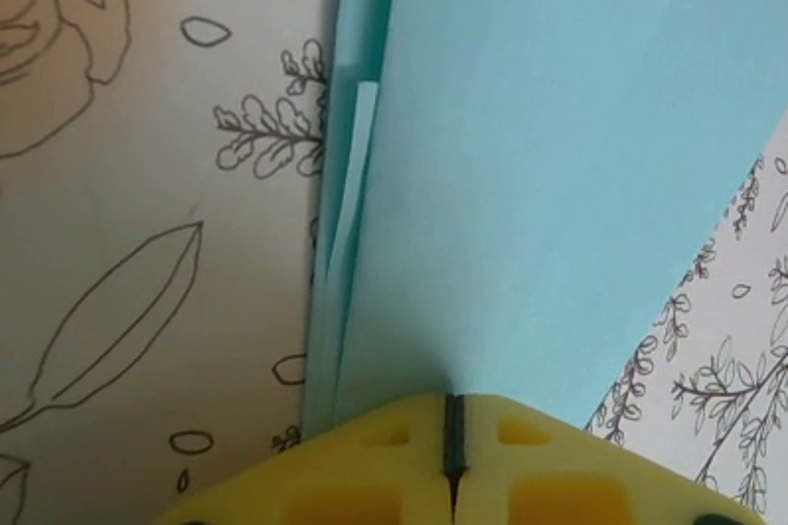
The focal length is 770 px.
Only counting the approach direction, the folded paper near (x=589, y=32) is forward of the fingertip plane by 1.2 in.
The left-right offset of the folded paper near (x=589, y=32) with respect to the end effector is 0.7 in to the right.
